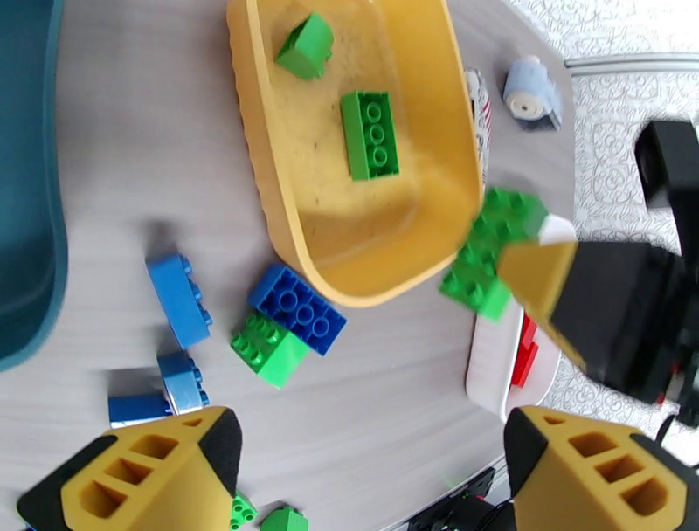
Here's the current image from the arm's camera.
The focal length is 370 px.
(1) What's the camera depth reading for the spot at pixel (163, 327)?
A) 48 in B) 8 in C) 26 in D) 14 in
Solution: B) 8 in
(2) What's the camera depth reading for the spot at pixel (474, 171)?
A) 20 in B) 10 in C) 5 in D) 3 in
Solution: B) 10 in
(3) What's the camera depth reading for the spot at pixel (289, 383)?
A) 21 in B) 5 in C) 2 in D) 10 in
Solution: D) 10 in
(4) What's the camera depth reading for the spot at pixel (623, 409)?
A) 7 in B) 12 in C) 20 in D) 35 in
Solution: C) 20 in
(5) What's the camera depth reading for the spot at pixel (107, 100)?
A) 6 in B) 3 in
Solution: A) 6 in
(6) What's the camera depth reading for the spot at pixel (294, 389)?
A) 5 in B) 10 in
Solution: B) 10 in
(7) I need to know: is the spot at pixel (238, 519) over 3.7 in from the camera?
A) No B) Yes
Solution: B) Yes
